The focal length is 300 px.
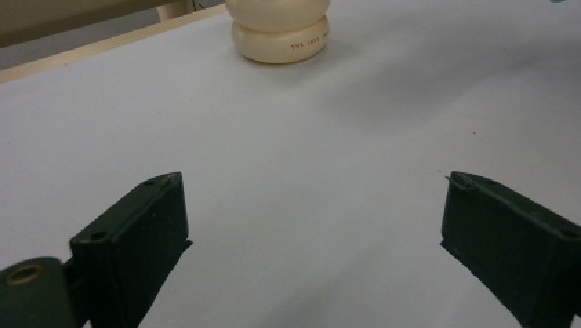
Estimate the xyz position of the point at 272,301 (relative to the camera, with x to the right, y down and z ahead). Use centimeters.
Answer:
(-0.9, 6.7, 14.6)

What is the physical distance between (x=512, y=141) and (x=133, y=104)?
1.018 feet

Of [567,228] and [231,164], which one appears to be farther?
[231,164]

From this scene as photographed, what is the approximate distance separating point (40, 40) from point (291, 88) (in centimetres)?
155.3

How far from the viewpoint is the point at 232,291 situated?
5.90 inches

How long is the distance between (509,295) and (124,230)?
0.09 metres

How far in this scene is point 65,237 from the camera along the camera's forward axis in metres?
0.18

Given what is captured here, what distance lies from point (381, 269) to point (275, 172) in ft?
0.30

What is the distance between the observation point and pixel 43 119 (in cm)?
26.1

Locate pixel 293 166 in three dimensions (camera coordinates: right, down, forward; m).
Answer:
(0.002, 0.001, 0.208)

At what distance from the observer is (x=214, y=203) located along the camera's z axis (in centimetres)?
18.9

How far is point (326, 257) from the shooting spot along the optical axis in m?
0.16

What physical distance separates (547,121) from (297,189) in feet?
0.66

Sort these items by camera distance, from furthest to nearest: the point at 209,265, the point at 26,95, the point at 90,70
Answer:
the point at 90,70 > the point at 26,95 > the point at 209,265

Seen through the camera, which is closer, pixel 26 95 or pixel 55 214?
pixel 55 214

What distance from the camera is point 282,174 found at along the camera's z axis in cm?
20.3

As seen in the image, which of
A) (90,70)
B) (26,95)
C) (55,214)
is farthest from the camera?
(90,70)

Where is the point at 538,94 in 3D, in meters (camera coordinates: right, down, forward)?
(0.211, -0.059, 0.252)

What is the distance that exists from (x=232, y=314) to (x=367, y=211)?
0.09 m

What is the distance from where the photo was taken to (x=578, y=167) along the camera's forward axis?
0.20 m

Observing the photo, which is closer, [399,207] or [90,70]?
[399,207]

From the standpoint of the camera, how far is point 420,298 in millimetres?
143

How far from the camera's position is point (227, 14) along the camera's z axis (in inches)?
16.12
